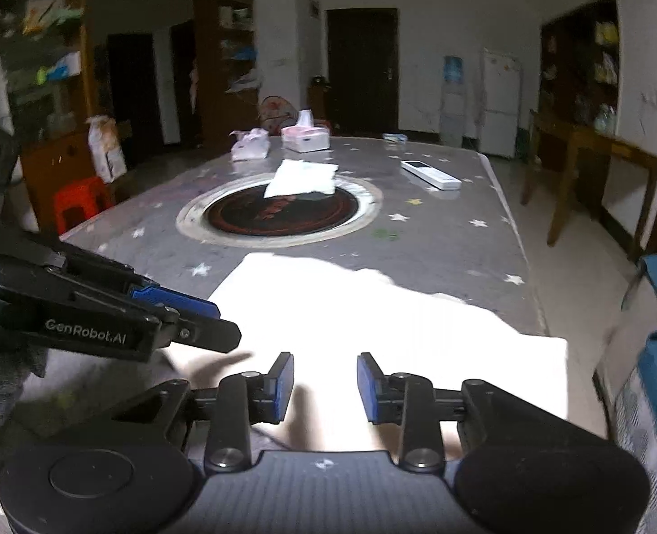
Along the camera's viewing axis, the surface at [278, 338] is 21.6 cm out.
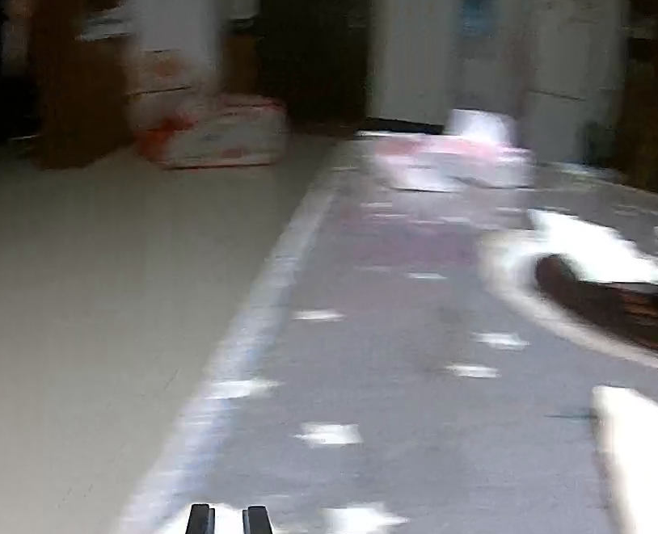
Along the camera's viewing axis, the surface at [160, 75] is 398.4 cm out.
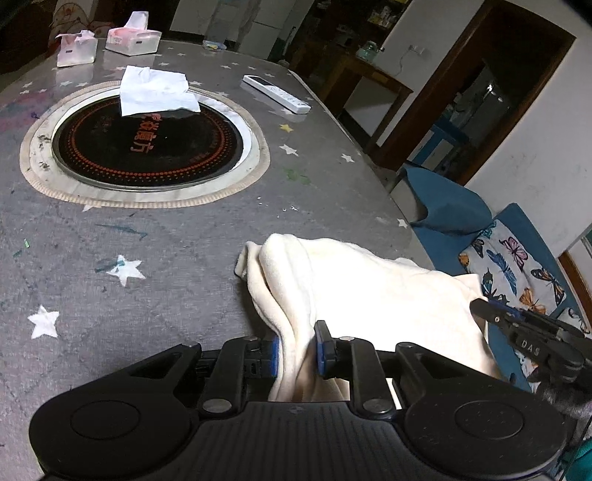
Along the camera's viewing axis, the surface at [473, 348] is 21.9 cm out.
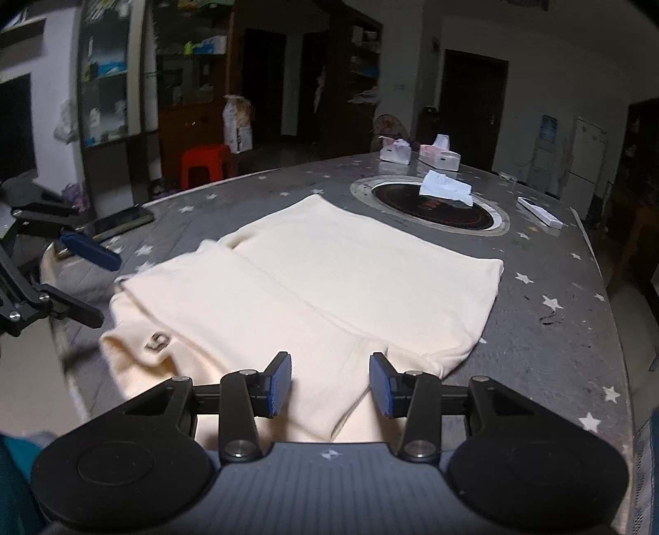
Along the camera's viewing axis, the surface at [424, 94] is 371.9 cm out.
